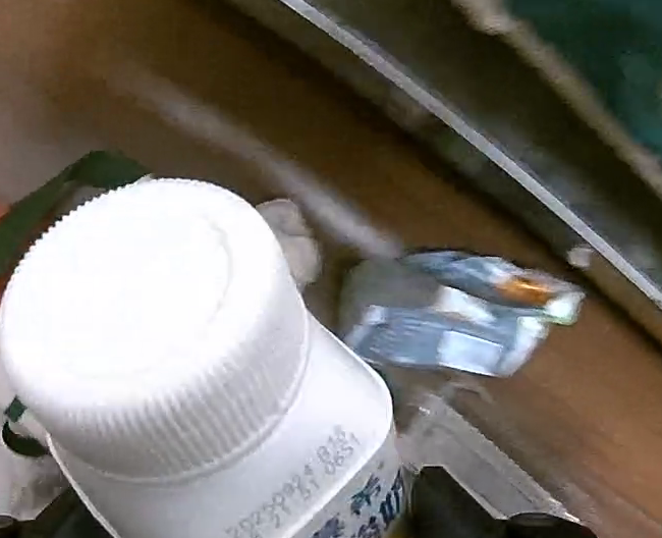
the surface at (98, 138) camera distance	35.2 centimetres
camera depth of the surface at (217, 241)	9.6 centimetres
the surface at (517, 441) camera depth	41.8 centimetres
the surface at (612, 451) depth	44.0 centimetres
